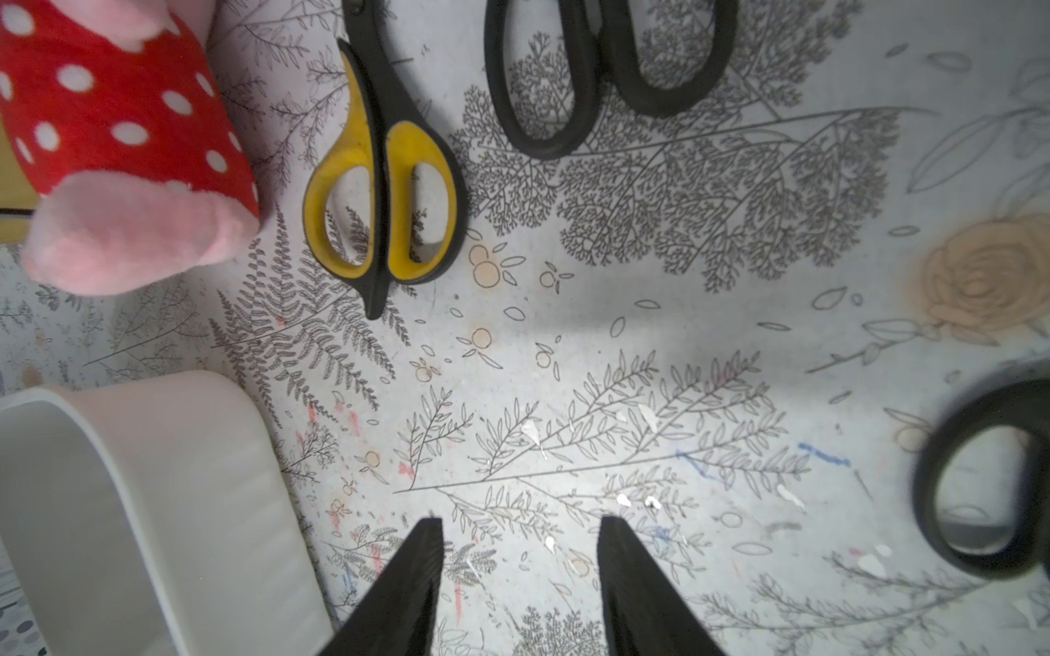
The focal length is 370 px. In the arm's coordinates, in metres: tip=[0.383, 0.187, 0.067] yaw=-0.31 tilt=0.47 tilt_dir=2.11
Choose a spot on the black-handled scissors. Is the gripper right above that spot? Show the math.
Black-handled scissors: at (599, 56)
Where the gripper would land: (570, 446)
Gap right in the picture ≈ 0.009 m
Gap up in the picture ≈ 0.124 m
Picture right, in the arm's axes = (cos(yaw), sin(yaw)) = (cos(-0.31), sin(-0.31)) = (0.952, -0.305)
Picture up, in the arm's axes = (-sin(yaw), cos(yaw)) = (0.305, 0.952)
Move = gap right × picture right + gap up × picture up = 0.009 × (0.952, -0.305) + 0.124 × (0.305, 0.952) = (0.046, 0.115) m
Target = tip + move = (0.383, 0.187) + (0.046, 0.115) = (0.429, 0.302) m
Distance to move = √(0.046² + 0.115²) = 0.124 m
Lined up (within 0.02 m)? 0.124 ≥ 0.02, so no
